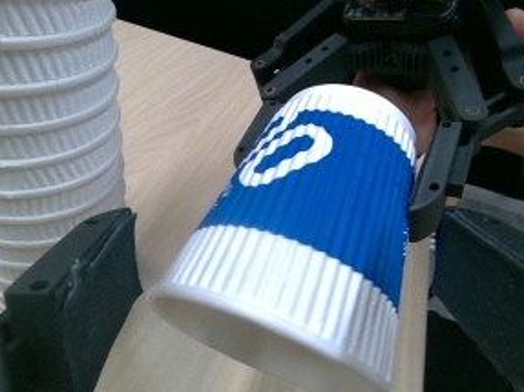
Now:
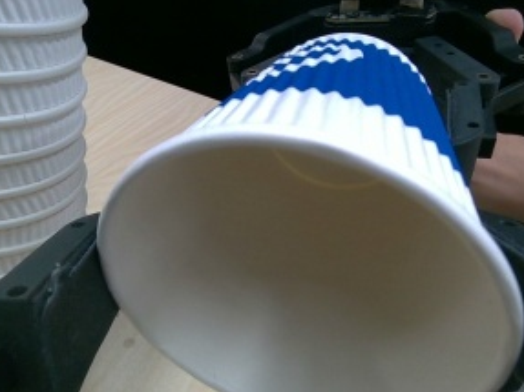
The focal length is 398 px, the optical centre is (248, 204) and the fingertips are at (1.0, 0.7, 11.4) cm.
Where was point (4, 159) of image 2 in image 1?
[40, 126]
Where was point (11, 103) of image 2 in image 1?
[43, 68]
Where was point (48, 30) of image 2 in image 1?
out of view
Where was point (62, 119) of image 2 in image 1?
[95, 84]
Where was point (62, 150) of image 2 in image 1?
[97, 116]
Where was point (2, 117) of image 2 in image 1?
[35, 83]
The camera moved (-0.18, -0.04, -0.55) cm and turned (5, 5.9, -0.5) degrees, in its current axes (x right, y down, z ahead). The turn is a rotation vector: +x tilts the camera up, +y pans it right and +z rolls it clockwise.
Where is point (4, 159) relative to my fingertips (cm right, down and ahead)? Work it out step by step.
In image 1: (40, 126)
Lens distortion: small
Without the rotation = (40, 126) rotated by (-5, -5.9, 0.5) degrees = (-11, 156)
Parallax in x = -11 - 4 = -15 px
Pixels from centre = -11 - 248 = -259 px
Depth = (focal length * move right - pixels from centre * move ahead) / parallax = (398 * (-0.18) - (-259) * (-0.55)) / (-15) = (-71.64 - 142.45) / (-15) = -214.09 / (-15) = 14.3 cm
Right of the camera = (x - centre x) * depth / focal length = (4 - 248) * 14.3 / 398 = -8.8 cm
Down from the camera = (y - centre y) * depth / focal length = (159 - 204) * 14.3 / 398 = -1.6 cm
Offset = (right, down, depth) - fingertips = (-8.8, -1.6, 14.3) - (1.0, 0.7, 11.4) = (-9.8, -2.3, 2.9) cm
If I closed now, would that point be between the fingertips? no
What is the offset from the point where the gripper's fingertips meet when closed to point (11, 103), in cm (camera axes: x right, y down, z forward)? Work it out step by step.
In image 1: (43, 68)
Lens distortion: small
Without the rotation = (43, 68) rotated by (-5, -5.9, 0.5) degrees = (-4, 97)
Parallax in x = -4 - 11 = -15 px
Pixels from centre = -4 - 248 = -252 px
Depth = (focal length * move right - pixels from centre * move ahead) / parallax = (398 * (-0.18) - (-252) * (-0.55)) / (-15) = (-71.64 - 138.6) / (-15) = -210.24 / (-15) = 14.0 cm
Right of the camera = (x - centre x) * depth / focal length = (11 - 248) * 14.0 / 398 = -8.3 cm
Down from the camera = (y - centre y) * depth / focal length = (103 - 204) * 14.0 / 398 = -3.6 cm
Offset = (right, down, depth) - fingertips = (-8.3, -3.6, 14.0) - (1.0, 0.7, 11.4) = (-9.3, -4.3, 2.6) cm
If I closed now, would that point be between the fingertips? no
